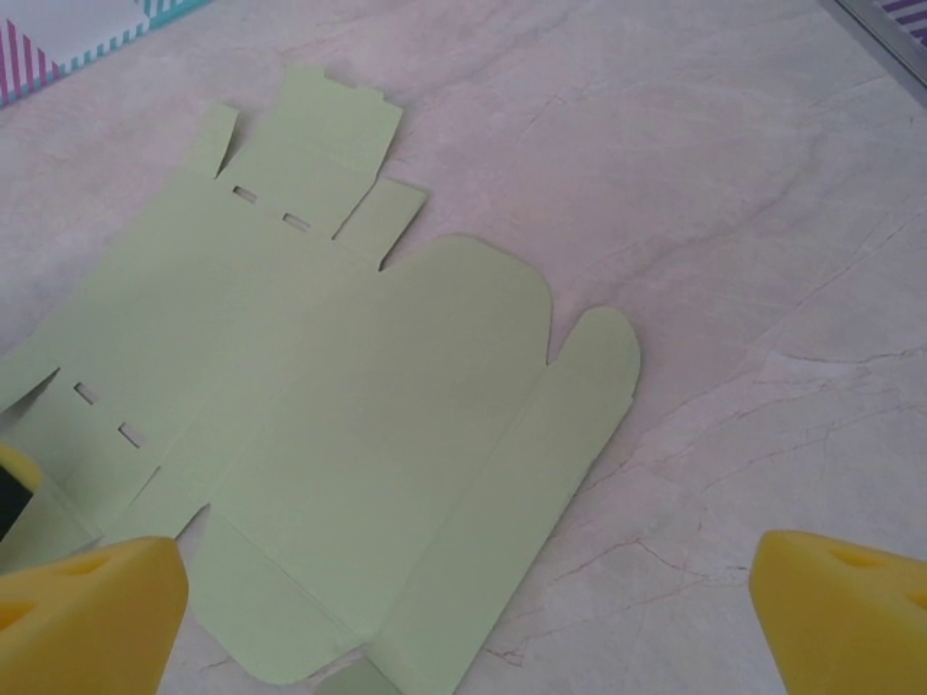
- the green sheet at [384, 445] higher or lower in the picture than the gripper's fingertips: higher
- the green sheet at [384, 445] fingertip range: 17.0 cm
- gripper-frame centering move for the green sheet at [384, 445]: left 3.5 cm / down 8.1 cm
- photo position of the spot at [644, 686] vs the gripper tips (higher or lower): lower
